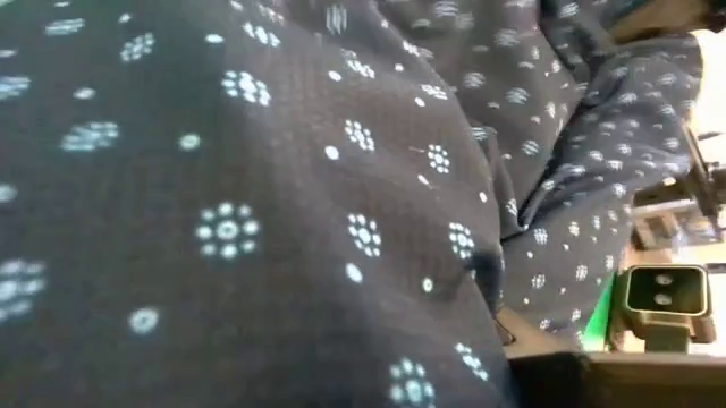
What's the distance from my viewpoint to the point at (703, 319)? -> About 23.5 cm.
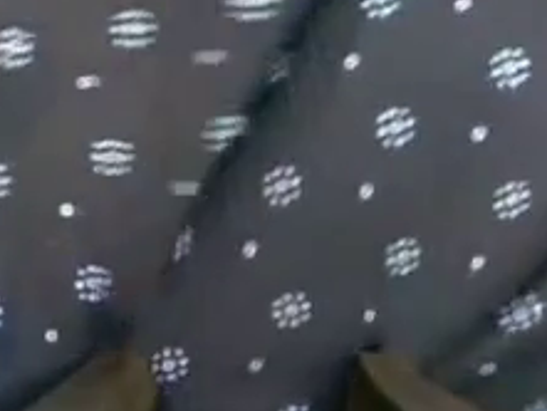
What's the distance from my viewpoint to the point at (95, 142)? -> About 10.7 cm.
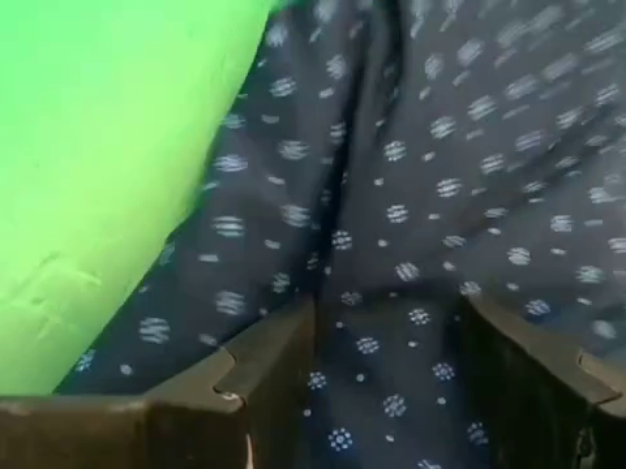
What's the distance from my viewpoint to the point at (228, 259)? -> About 9.1 cm.
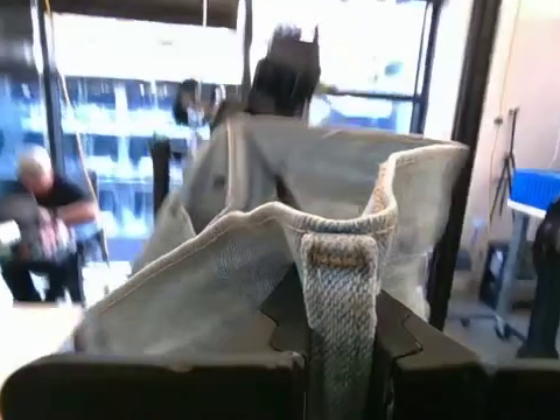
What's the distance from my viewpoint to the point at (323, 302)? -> About 7.4 cm.
